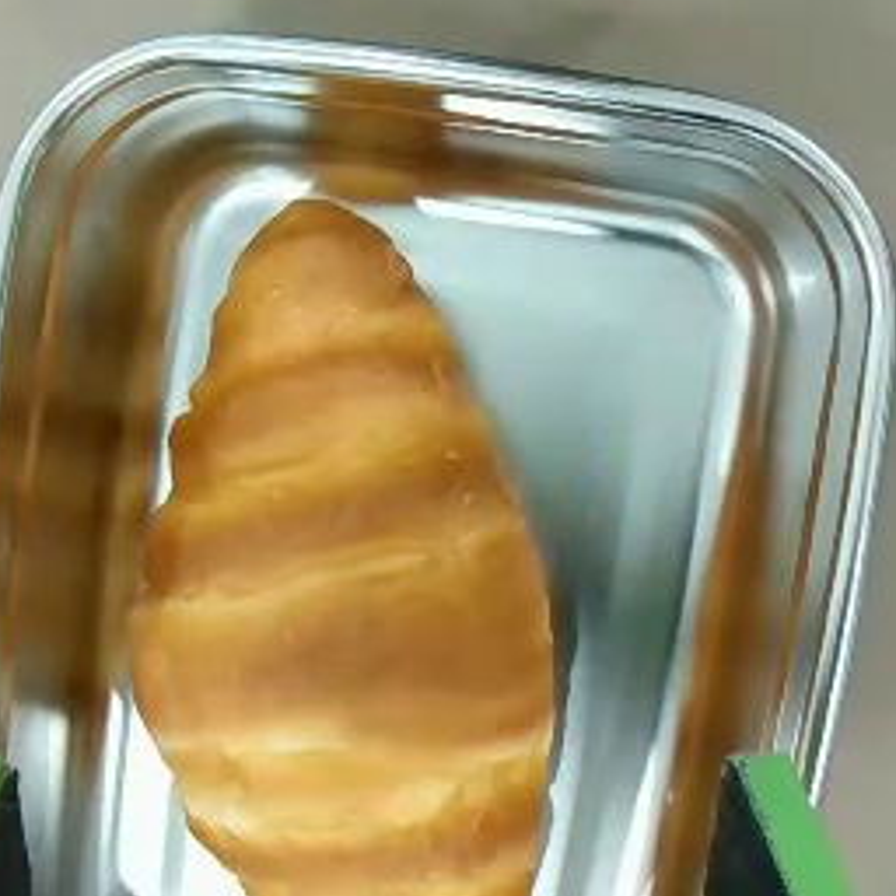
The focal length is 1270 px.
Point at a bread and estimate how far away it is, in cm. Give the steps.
Position in the image: (337, 614)
Endpoints: (134, 624), (547, 624)
Apparent size = 547 - 134 = 413 px
True size ≈ 6.2 cm
Distance = focal length * true size / apparent size = 1270 * 6.2 / 413 = 19.1 cm
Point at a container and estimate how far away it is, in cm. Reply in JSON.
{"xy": [659, 274], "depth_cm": 21.0}
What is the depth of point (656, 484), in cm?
21.2
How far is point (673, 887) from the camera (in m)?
0.21
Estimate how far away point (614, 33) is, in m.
0.21
